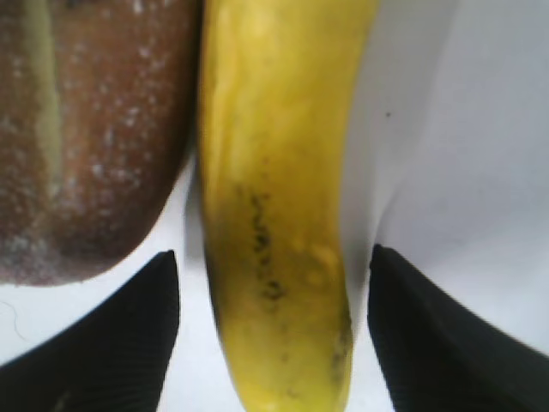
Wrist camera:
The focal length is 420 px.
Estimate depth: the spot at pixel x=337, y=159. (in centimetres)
Estimated at 9.0 centimetres.
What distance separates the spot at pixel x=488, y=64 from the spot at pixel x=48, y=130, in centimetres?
I get 10.1 centimetres.
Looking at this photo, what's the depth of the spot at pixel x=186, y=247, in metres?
The depth is 0.141 metres.
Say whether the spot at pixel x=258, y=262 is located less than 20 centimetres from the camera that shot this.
Yes
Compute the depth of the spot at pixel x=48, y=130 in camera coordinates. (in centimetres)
Somewhere near 7.0 centimetres.
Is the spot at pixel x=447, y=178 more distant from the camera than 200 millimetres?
No
